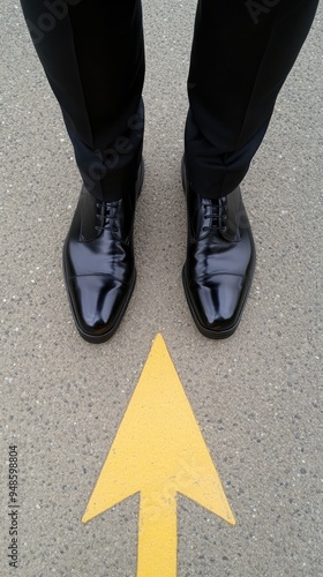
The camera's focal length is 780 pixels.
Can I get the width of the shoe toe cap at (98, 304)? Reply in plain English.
Roughly 86mm.
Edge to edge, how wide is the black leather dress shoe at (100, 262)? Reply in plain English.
Close to 96mm.
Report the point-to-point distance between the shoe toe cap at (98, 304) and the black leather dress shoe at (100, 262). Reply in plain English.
Looks like 57mm.
